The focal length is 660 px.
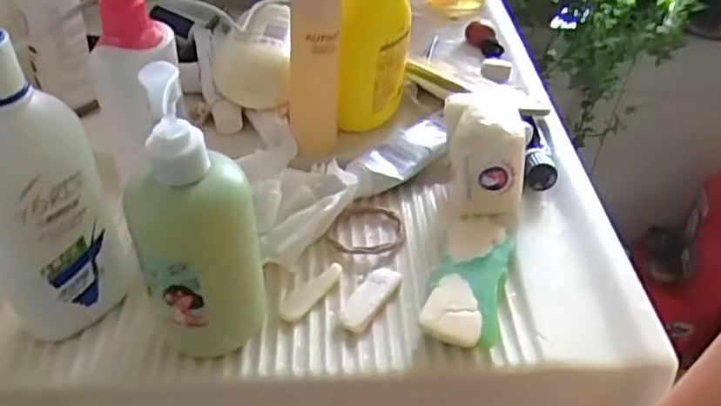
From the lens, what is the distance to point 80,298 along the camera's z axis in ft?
1.420

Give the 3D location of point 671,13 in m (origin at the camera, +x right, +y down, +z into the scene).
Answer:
(0.614, -0.374, 1.309)

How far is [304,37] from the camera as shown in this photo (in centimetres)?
50.4

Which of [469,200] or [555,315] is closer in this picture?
[555,315]

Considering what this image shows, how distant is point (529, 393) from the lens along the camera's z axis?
43.0 cm

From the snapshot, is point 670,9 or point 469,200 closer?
point 469,200

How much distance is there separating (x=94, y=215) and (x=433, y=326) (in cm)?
22.2

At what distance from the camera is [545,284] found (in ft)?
1.547

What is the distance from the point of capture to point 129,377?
1.370 feet

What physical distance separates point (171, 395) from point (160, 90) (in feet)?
0.675

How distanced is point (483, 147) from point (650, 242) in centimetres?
132.1

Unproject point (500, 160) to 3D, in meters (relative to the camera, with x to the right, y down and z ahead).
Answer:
(0.105, -0.032, 0.497)

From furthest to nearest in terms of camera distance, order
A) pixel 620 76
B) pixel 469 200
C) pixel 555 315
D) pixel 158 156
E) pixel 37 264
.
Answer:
pixel 620 76, pixel 469 200, pixel 555 315, pixel 37 264, pixel 158 156

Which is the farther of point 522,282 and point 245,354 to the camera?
point 522,282

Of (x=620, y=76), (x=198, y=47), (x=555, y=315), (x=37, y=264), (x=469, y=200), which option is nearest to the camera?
(x=37, y=264)

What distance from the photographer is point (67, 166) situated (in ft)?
1.240

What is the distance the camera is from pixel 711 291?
1.547m

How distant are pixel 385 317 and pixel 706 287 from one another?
136.4cm

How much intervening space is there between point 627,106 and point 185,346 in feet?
4.194

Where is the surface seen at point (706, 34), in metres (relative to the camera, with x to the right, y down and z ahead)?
(0.689, -0.336, 1.322)

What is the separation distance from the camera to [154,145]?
339mm

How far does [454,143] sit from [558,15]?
2.827ft

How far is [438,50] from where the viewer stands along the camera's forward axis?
73.5 cm
